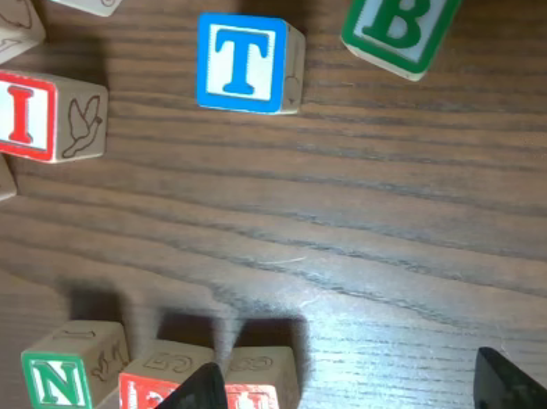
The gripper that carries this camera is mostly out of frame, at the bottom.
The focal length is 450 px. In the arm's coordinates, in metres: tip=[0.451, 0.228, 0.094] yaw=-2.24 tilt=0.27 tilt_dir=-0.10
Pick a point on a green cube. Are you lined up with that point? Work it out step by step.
Green cube: at (401, 14)
Spot straight below the gripper: (372, 265)
Gap right in the picture: about 0.009 m
Gap up in the picture: about 0.090 m
Picture right, in the arm's axes = (cos(yaw), sin(yaw)) = (cos(-2.24), sin(-2.24)) = (-0.620, -0.784)
Picture up, in the arm's axes = (-sin(yaw), cos(yaw)) = (0.784, -0.620)
Move = gap right * picture right + gap up * picture up = 0.009 * (-0.620, -0.784) + 0.090 * (0.784, -0.620) = (0.065, -0.063) m
New position = tip + move = (0.451, 0.228) + (0.065, -0.063) = (0.516, 0.165) m
Length of the move = sqrt(0.065^2 + (-0.063)^2) = 0.091 m
Lined up (within 0.02 m)? 0.091 >= 0.02, so no
